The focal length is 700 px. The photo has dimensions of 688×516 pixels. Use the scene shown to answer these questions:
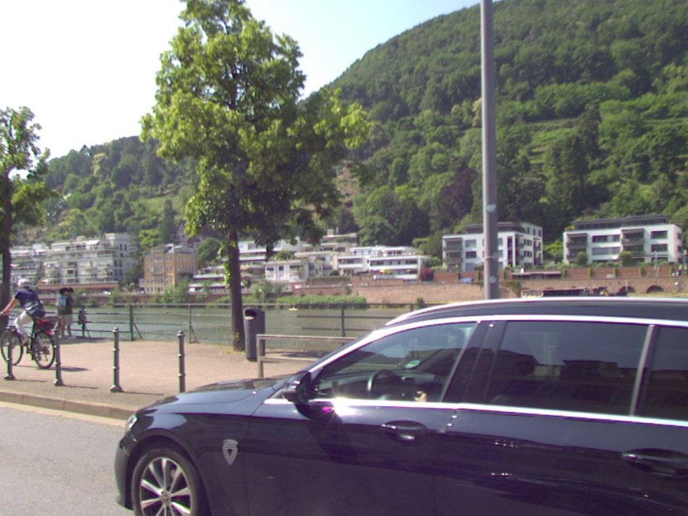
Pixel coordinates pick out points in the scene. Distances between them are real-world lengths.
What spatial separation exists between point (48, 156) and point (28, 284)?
13338 mm

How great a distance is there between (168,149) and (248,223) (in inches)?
94.8

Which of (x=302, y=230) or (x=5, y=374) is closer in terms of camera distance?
(x=5, y=374)

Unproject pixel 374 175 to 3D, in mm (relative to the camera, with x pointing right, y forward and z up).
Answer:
(589, 14623, 1656)

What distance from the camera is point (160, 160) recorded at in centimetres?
1481

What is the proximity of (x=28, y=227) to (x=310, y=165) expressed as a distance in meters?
13.3

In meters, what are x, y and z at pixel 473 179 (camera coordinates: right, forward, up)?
(1.18, 6.56, 0.70)

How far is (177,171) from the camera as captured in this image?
1628cm

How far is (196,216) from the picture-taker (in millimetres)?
15647

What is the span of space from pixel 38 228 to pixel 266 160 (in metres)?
13.5

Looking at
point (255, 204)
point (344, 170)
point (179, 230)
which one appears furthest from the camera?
point (255, 204)

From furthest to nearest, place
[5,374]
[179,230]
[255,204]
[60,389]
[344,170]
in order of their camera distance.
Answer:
[255,204], [179,230], [344,170], [5,374], [60,389]

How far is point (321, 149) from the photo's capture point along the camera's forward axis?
49.0 ft

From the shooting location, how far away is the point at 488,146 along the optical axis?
661 cm

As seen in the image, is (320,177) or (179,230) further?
(179,230)

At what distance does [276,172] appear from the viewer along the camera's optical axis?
13.9 m

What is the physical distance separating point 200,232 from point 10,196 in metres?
11.3

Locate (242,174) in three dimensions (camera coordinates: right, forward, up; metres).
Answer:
(-2.00, 13.60, 1.59)

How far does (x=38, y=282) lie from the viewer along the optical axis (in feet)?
43.2

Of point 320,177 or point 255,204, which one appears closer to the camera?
point 320,177

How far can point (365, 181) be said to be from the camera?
14492 millimetres

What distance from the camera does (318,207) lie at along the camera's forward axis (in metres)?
16.9

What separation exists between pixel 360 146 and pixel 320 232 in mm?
3043
